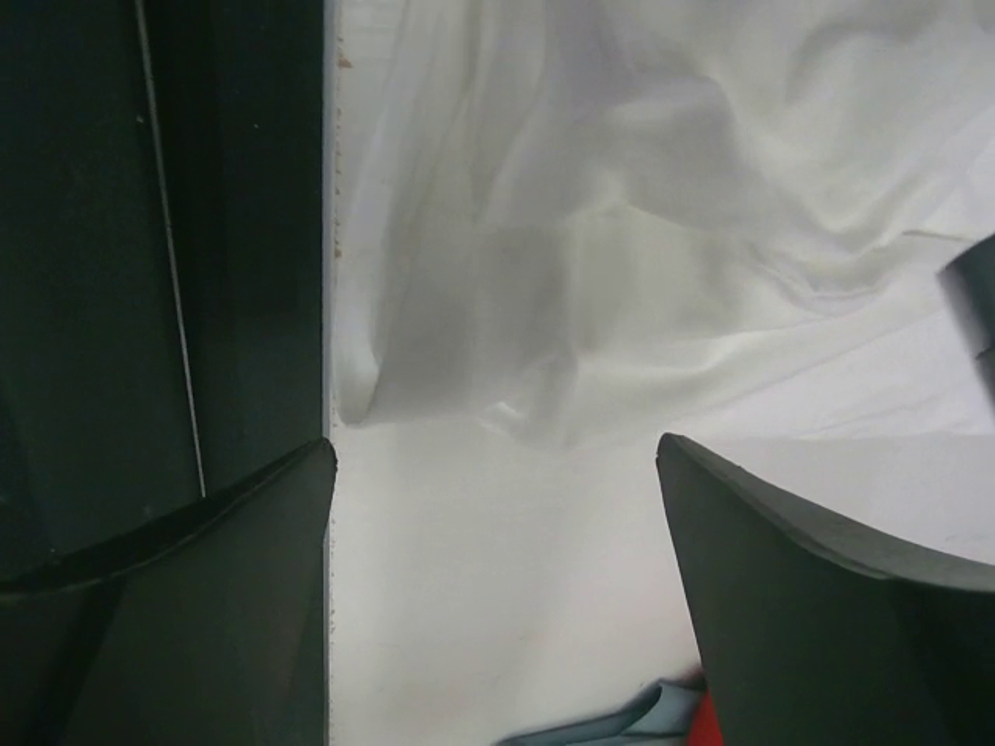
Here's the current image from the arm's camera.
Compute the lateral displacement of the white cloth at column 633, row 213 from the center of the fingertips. Right 4.0 centimetres.
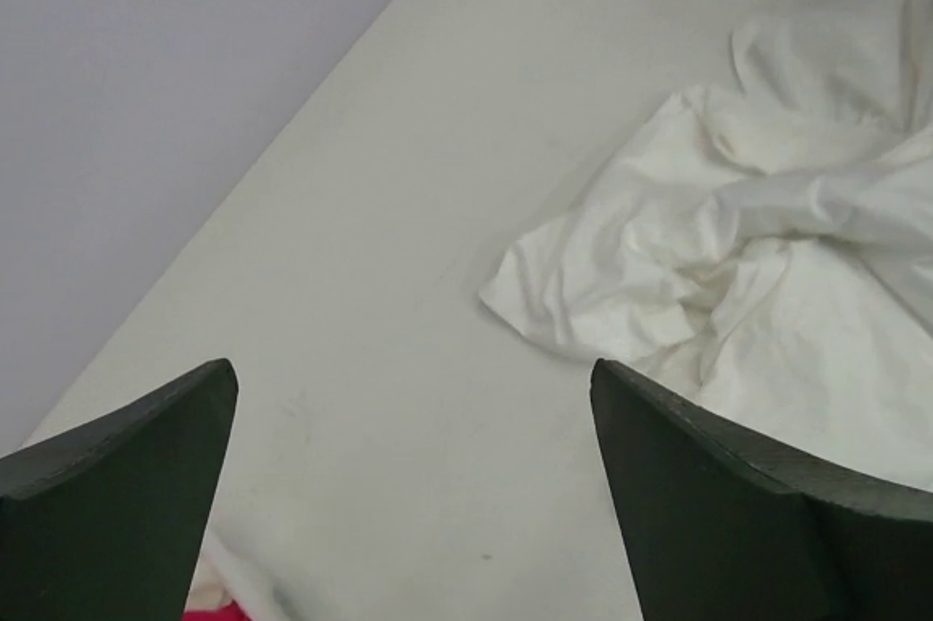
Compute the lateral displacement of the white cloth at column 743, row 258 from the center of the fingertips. Right 21.1 centimetres.
